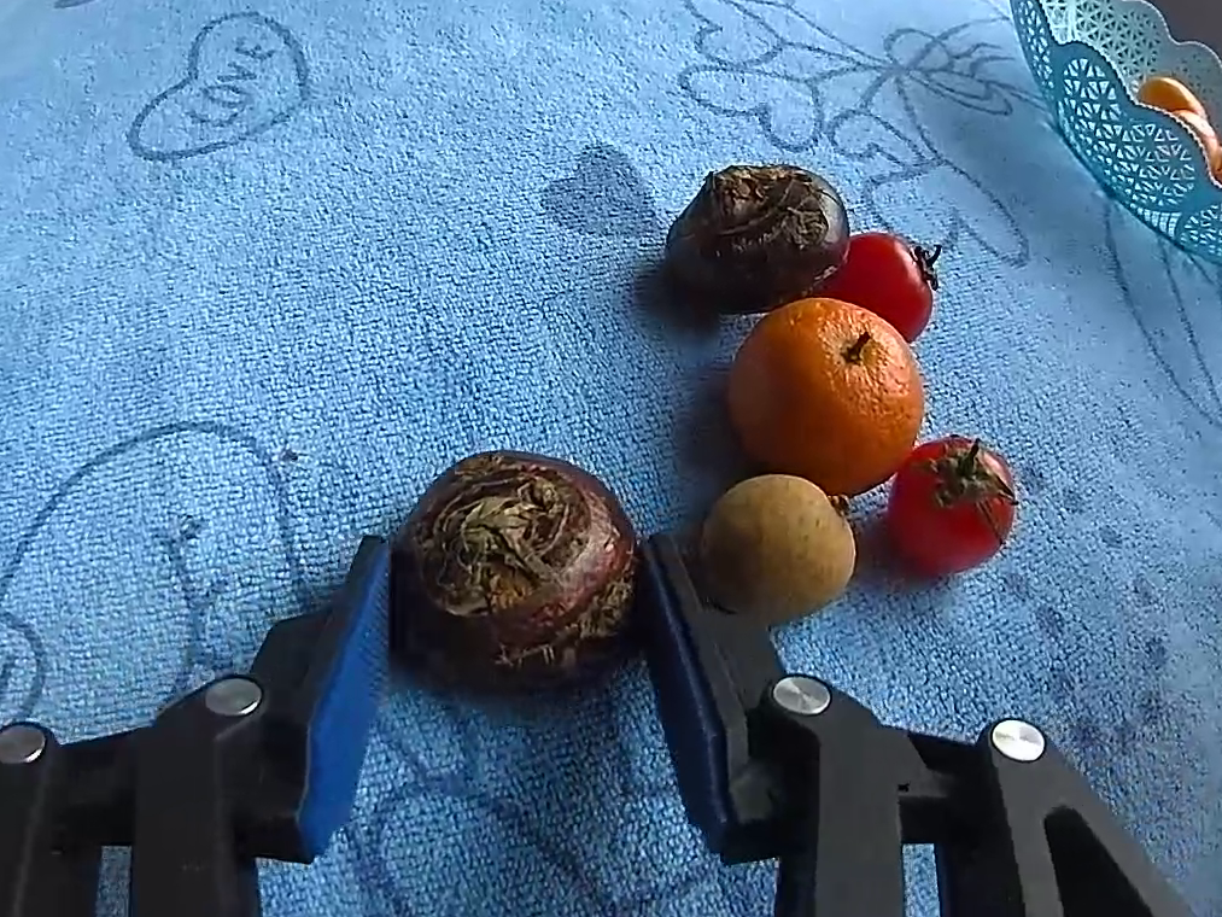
If the small tan fruit at <778, 544> stays put and the dark brown mangosteen is nudged sideways toward it, is the dark brown mangosteen nudged left or right? right
If a person looks straight into the lens, is the dark brown mangosteen on their right side relative to the small tan fruit at <778, 544>? yes
